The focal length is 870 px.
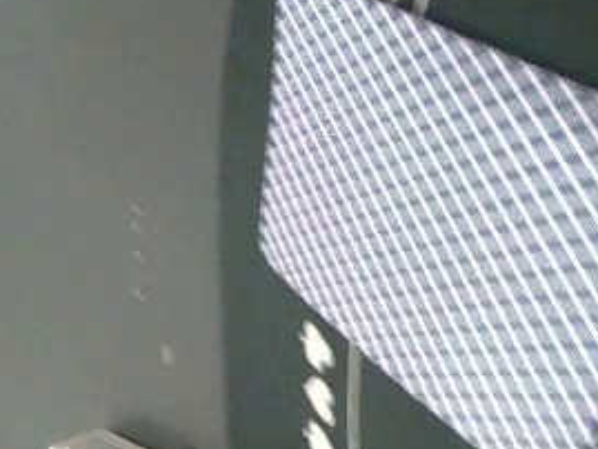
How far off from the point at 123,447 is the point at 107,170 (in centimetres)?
8.7

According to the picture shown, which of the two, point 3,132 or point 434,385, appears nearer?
point 434,385

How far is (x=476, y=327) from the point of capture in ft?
0.442

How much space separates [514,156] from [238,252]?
0.089 meters

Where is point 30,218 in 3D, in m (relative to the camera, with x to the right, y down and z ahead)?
(-0.097, -0.002, 0.330)

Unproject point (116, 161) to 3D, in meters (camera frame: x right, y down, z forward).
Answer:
(-0.050, -0.018, 0.249)

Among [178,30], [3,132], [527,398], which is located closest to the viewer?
[527,398]

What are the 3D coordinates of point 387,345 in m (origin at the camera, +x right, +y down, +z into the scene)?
(0.016, 0.022, 0.155)

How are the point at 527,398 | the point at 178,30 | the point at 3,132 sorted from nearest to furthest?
1. the point at 527,398
2. the point at 178,30
3. the point at 3,132

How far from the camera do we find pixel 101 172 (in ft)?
0.858

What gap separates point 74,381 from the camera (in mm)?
325

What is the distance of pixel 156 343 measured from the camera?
9.88 inches

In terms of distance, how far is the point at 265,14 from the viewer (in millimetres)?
168

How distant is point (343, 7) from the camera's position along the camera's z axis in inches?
5.74

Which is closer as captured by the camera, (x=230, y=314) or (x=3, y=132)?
(x=230, y=314)

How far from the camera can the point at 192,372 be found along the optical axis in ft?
0.769

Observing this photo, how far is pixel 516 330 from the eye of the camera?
12.7 cm

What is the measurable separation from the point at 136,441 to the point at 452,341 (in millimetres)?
168

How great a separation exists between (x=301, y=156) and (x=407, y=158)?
31 mm

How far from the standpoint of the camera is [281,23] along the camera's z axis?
0.534ft

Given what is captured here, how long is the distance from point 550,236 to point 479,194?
1.4 cm

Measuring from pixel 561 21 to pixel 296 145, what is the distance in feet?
0.223
